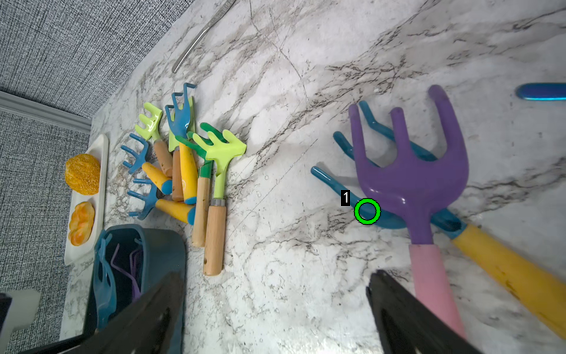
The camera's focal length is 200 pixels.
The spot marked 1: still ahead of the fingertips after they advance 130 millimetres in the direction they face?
no
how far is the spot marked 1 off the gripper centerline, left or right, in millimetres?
right 80
